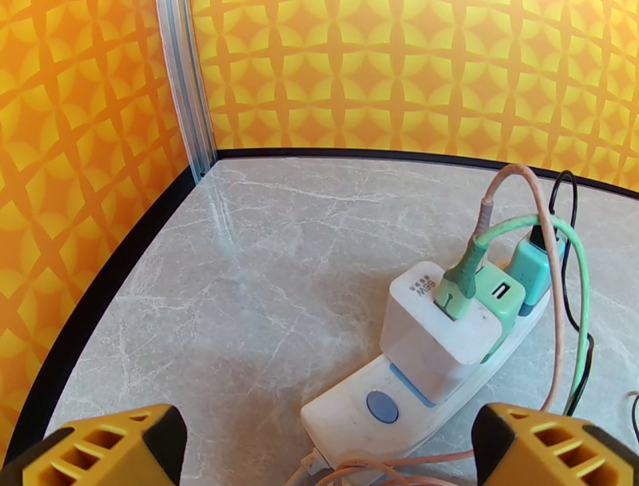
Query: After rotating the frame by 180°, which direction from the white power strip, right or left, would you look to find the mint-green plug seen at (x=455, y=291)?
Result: Left.
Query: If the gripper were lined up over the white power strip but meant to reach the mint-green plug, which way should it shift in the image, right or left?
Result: Right.
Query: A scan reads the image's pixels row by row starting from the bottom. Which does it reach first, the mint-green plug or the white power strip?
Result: The white power strip.
